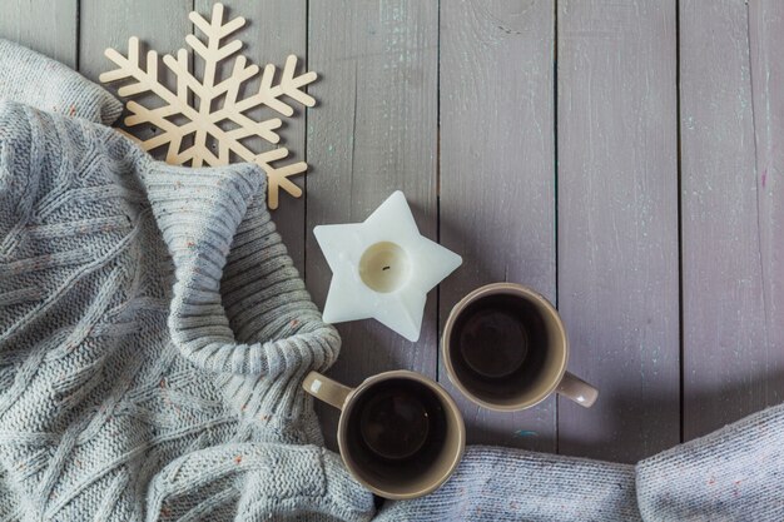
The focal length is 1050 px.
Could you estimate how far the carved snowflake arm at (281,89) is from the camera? 778 millimeters.
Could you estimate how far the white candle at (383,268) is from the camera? 770 millimeters.
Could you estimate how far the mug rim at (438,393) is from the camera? 702 millimeters.
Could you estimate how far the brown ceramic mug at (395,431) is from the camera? 732 millimeters.
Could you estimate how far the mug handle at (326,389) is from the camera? 696 millimeters.
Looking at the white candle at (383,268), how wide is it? 91 millimeters.
